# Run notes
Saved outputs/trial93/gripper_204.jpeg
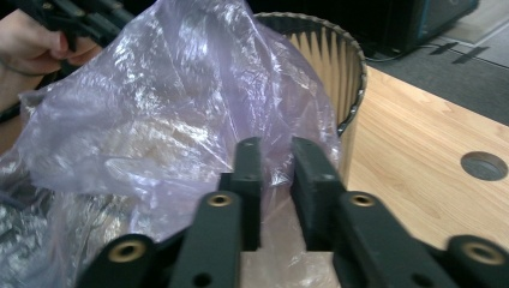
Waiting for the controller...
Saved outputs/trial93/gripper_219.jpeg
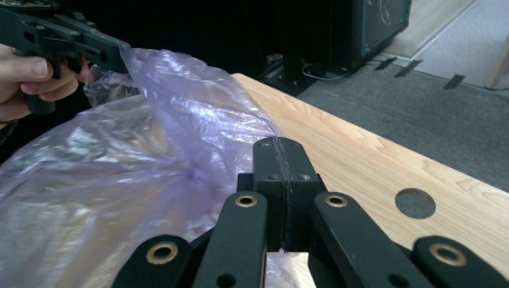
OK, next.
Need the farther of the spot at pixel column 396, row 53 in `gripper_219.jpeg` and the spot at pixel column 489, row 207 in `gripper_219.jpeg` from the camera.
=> Of the spot at pixel column 396, row 53 in `gripper_219.jpeg` and the spot at pixel column 489, row 207 in `gripper_219.jpeg`, the one sitting further away is the spot at pixel column 396, row 53 in `gripper_219.jpeg`.
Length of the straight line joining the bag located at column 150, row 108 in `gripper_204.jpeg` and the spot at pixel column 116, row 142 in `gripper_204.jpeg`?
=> The vector from the bag located at column 150, row 108 in `gripper_204.jpeg` to the spot at pixel column 116, row 142 in `gripper_204.jpeg` has a length of 3.2 centimeters.
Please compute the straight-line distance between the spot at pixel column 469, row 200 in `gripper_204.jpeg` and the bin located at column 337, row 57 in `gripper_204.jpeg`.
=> The bin located at column 337, row 57 in `gripper_204.jpeg` lies at a distance from the spot at pixel column 469, row 200 in `gripper_204.jpeg` of about 27.9 centimeters.
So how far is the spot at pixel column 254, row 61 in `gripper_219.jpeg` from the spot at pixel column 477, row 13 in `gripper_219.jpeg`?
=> The distance from the spot at pixel column 254, row 61 in `gripper_219.jpeg` to the spot at pixel column 477, row 13 in `gripper_219.jpeg` is 159.2 centimeters.
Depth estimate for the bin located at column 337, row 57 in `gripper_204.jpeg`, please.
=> The scene depth at the bin located at column 337, row 57 in `gripper_204.jpeg` is 19.9 centimeters.
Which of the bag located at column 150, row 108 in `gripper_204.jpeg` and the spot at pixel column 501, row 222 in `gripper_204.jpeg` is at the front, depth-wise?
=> Between the spot at pixel column 501, row 222 in `gripper_204.jpeg` and the bag located at column 150, row 108 in `gripper_204.jpeg`, the nearer to the camera turns out to be the bag located at column 150, row 108 in `gripper_204.jpeg`.
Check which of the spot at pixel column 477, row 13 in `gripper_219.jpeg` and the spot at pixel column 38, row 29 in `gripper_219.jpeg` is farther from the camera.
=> For the spot at pixel column 477, row 13 in `gripper_219.jpeg` versus the spot at pixel column 38, row 29 in `gripper_219.jpeg`, the deeper object is the spot at pixel column 477, row 13 in `gripper_219.jpeg`.
